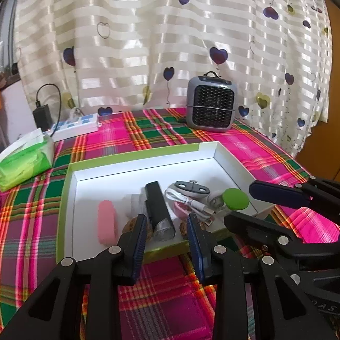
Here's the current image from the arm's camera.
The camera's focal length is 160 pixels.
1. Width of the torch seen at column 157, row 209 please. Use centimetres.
2.2 centimetres
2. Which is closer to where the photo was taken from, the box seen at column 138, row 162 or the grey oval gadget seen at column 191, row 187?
the grey oval gadget
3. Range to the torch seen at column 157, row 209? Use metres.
0.164 metres
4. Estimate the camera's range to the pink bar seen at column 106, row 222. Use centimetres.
15.1 centimetres
